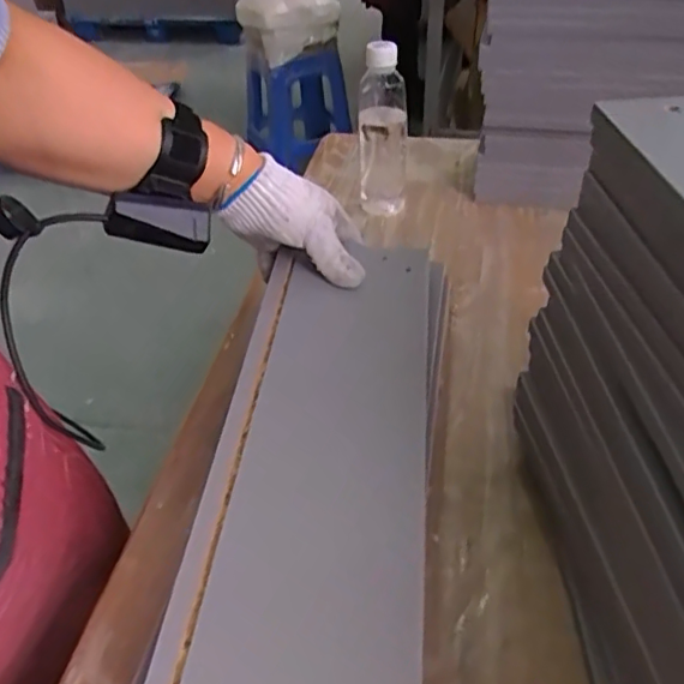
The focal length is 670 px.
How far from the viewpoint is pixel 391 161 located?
29.95 inches

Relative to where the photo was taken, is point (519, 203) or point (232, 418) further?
point (519, 203)

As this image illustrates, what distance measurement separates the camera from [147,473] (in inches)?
62.00

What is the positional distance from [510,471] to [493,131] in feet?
1.279

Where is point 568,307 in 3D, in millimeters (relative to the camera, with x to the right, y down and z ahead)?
(141, -21, 416)

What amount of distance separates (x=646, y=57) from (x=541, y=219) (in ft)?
0.639

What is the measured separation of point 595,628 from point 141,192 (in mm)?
400

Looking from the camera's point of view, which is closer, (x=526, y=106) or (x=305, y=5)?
(x=526, y=106)

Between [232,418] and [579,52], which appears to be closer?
[232,418]

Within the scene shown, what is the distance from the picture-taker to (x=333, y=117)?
261.7 cm

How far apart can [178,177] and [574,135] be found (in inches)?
16.00

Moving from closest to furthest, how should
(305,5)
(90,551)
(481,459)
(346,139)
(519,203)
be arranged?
(481,459)
(90,551)
(519,203)
(346,139)
(305,5)

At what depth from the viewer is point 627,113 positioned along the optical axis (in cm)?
39.6

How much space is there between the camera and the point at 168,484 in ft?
1.672

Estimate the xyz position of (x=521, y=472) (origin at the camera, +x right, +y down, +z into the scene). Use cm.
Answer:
(12.8, 9.3, 47.7)

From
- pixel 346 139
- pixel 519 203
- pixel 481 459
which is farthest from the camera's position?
pixel 346 139

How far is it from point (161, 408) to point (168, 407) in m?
0.033

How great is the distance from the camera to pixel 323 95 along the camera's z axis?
8.387 ft

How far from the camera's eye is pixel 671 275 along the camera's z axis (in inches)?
12.08

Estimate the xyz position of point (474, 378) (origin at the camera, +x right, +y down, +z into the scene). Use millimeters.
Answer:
(114, 31, 573)

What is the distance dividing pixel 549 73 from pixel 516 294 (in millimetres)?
213

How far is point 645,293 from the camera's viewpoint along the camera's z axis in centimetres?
33.3

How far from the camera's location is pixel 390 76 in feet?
2.296
